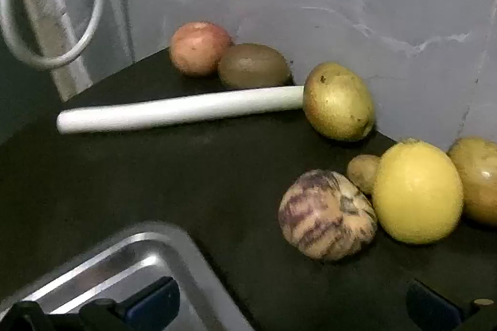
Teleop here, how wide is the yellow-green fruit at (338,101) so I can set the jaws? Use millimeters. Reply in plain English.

The physical width of the yellow-green fruit at (338,101) comes out to 52mm.

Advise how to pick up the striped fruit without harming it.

Grip gently around its sides

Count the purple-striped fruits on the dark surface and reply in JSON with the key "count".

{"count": 1}

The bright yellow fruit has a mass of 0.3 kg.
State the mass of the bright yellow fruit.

The bright yellow fruit has a mass of 0.3 kg.

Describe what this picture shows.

Several round fruits and a long white stalk-like object lie on a dark surface against a grey wall, with a metal tray or basin at the lower left and dark gripper fingers at the bottom edge.

